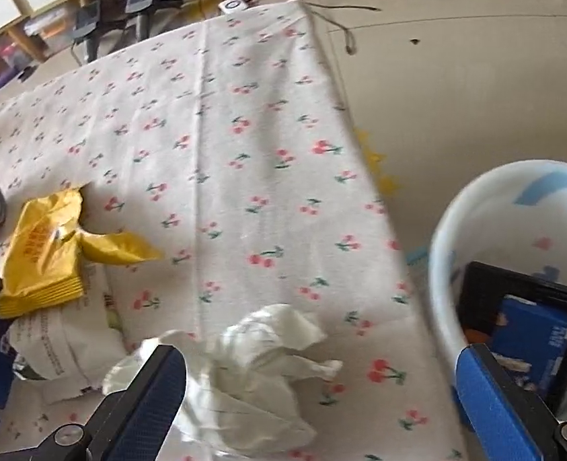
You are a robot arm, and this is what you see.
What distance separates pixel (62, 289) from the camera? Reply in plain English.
Relative to the camera, pixel (62, 289) sits at a depth of 0.213 metres.
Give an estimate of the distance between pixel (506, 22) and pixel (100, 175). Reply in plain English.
The vector from pixel (506, 22) to pixel (100, 175) has a length of 0.934 metres.
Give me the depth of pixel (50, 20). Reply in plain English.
As far as I can tell, pixel (50, 20) is 1.014 metres from the camera.
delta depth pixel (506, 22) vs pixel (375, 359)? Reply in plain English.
The difference in camera distance, pixel (506, 22) minus pixel (375, 359), is 0.587 metres.
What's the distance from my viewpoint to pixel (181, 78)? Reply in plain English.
Pixel (181, 78) appears at a camera distance of 0.339 metres.
